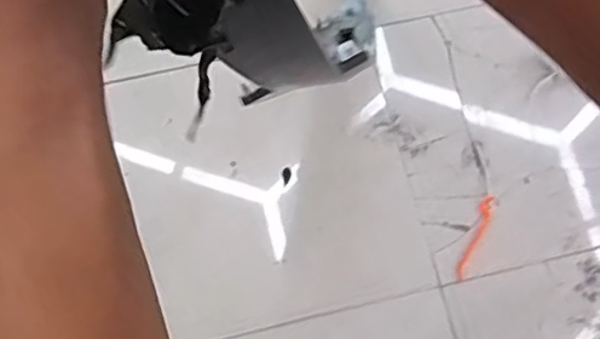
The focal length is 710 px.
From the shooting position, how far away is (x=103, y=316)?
231 millimetres

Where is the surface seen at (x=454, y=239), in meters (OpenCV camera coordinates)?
(0.328, 0.148, 1.504)

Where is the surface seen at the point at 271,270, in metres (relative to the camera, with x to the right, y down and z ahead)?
(-0.059, 0.210, 1.474)

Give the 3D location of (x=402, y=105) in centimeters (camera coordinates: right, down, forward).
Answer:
(22.7, -14.1, 156.3)

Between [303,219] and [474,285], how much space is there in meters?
0.386

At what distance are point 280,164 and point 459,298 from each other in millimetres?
473

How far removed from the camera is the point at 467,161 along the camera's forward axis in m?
1.543

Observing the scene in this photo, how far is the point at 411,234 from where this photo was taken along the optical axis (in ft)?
4.957

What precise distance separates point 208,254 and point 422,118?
1.810 ft

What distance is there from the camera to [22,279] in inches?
8.54

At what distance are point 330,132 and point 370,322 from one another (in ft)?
1.364

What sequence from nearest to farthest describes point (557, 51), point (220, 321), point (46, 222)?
point (46, 222)
point (557, 51)
point (220, 321)

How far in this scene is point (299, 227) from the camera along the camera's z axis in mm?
1505

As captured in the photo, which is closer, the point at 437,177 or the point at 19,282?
the point at 19,282

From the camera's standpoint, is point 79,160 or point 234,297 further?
point 234,297

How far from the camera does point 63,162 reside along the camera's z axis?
8.32 inches

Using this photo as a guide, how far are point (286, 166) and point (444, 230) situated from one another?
1.206 ft

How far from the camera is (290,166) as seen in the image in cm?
154.8

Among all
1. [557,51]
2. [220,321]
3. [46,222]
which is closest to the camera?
[46,222]

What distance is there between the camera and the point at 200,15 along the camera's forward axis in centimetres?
29.6

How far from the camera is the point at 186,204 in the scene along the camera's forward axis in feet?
4.805

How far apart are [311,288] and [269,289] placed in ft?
0.290

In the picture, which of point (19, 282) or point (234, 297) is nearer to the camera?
point (19, 282)
